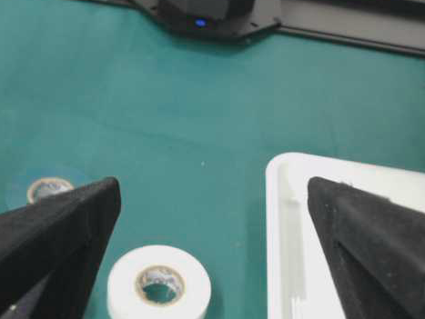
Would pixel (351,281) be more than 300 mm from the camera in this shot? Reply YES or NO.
NO.

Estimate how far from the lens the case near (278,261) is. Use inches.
Roughly 17.0 in from the viewpoint.

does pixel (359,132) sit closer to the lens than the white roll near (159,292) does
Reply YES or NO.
NO.

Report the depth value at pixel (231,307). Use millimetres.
Maybe 443 mm.

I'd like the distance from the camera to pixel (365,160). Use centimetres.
Close to 60.5 cm.

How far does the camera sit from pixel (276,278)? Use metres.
Pixel (276,278) sits about 0.421 m away.

